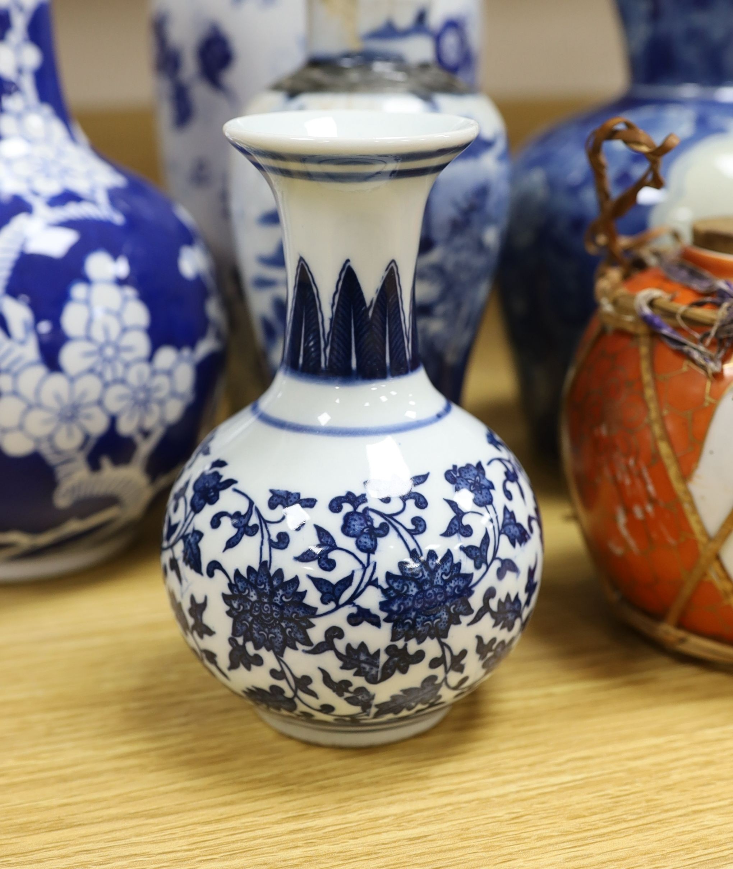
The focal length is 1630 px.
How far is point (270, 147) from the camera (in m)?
0.440
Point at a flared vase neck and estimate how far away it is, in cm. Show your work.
Position in the image: (352, 228)
Edge pixels: (352, 111), (352, 380)
Size in the image = 380 - 111 = 269 px
Real size: about 7.7 cm
Distance = focal length * real size / size in the image = 1630 * 7.7 / 269 = 46.7 cm
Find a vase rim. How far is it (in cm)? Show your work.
Position in the image: (351, 134)
Edge pixels: (224, 132), (478, 132)
Size in the image = 478 - 224 = 254 px
Real size: about 7.1 cm
Distance = focal length * real size / size in the image = 1630 * 7.1 / 254 = 45.6 cm
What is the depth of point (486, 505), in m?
0.472
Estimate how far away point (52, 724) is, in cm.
51.8
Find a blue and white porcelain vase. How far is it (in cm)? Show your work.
Position in the image: (353, 467)
Edge pixels: (349, 111), (353, 741)
Size in the image = sqrt((353 - 349)^2 + (741 - 111)^2) = 630 px
Real size: about 18.0 cm
Distance = focal length * real size / size in the image = 1630 * 18.0 / 630 = 46.6 cm
